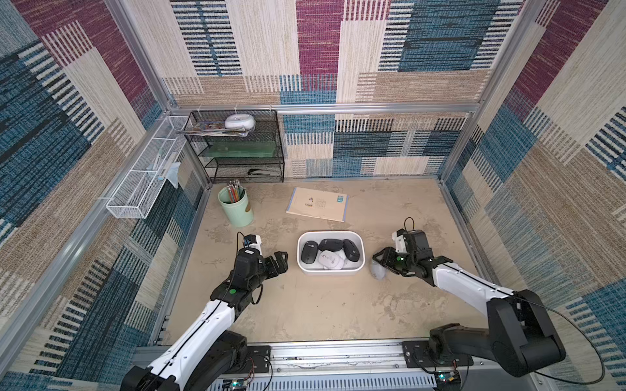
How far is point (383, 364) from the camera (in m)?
0.745
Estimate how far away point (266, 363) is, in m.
0.735
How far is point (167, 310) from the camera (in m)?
0.889
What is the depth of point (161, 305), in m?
0.900
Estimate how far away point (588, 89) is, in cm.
59.0
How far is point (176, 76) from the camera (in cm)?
86.5
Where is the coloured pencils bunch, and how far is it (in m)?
(235, 192), 0.975 m
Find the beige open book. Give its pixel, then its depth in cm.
(304, 202), 112.9 cm
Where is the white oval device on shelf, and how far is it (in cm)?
(247, 121), 89.4 cm
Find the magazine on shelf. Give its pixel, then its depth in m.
(213, 128), 0.934 m
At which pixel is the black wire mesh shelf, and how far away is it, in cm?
(255, 157), 95.0 cm
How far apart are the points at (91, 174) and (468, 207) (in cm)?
132.0
